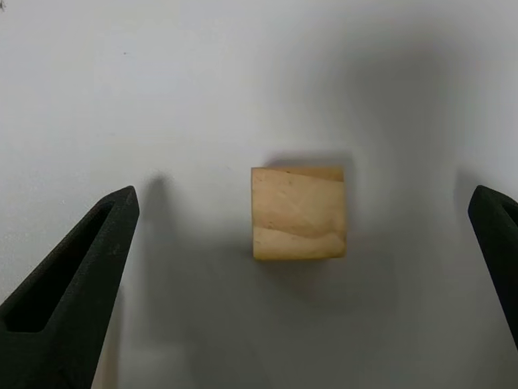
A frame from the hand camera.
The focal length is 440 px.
The cube at (299, 213) is approximately three centimetres in width.
The range from the camera to the cube at (299, 213) is thirteen centimetres.
